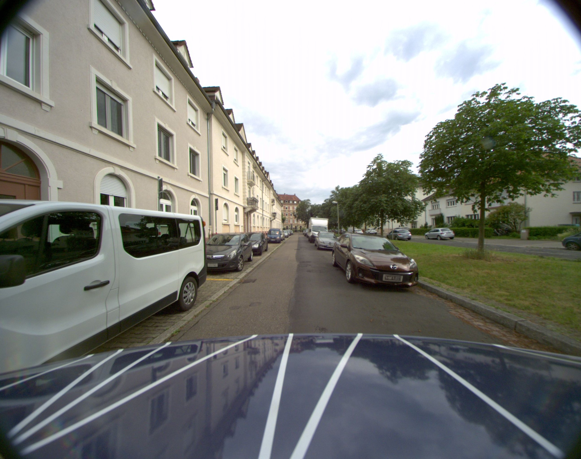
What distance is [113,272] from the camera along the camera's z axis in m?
2.48

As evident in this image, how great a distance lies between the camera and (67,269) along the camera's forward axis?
214 centimetres

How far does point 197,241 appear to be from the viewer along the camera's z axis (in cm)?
454

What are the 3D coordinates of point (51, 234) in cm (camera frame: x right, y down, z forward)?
(-235, 3, 200)

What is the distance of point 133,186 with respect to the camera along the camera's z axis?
7.95 metres

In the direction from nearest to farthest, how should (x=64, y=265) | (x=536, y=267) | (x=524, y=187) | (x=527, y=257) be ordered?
(x=64, y=265), (x=536, y=267), (x=527, y=257), (x=524, y=187)

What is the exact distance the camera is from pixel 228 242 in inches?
404

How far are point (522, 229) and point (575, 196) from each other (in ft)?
33.5

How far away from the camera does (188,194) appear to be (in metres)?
11.9

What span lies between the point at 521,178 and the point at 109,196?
15.0 meters

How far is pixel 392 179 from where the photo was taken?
16.7m

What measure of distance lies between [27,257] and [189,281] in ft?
8.97

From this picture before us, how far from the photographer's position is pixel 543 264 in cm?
625

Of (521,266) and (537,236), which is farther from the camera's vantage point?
(537,236)

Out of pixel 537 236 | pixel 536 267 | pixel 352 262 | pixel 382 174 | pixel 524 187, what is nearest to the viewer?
pixel 352 262

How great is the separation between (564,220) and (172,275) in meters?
37.9

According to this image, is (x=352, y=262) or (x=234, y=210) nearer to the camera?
(x=352, y=262)

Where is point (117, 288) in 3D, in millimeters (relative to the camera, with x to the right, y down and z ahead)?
(-2159, 696, 2528)

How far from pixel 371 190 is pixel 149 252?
18.8 meters

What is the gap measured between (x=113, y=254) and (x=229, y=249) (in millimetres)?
5538

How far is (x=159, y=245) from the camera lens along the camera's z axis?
4218mm

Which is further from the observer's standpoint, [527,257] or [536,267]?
[527,257]

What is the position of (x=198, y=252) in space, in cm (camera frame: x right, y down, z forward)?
(-206, 46, 450)
